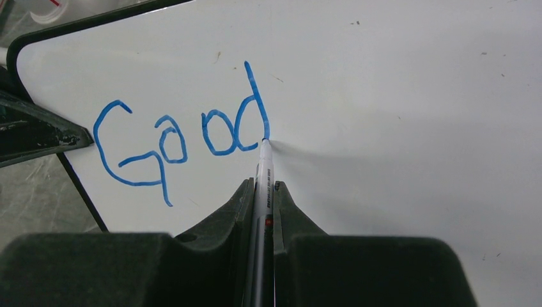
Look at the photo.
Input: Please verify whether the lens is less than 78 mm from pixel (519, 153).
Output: No.
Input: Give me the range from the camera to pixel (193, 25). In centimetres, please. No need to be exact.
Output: ~16 cm.
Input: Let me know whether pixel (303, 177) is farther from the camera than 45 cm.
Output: No.
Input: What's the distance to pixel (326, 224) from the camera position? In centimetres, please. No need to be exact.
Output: ~21 cm.
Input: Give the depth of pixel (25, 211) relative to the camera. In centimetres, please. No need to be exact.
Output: ~39 cm.
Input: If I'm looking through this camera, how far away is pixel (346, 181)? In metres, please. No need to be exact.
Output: ~0.20 m.
